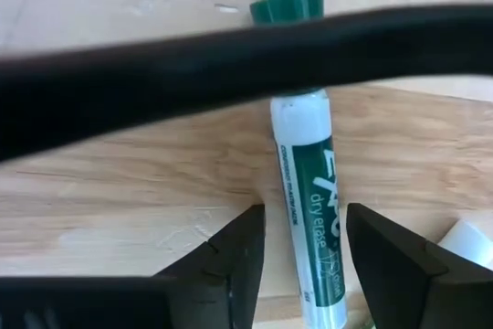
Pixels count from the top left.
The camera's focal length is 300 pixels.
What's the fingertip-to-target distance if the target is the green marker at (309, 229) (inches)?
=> 0.7 in
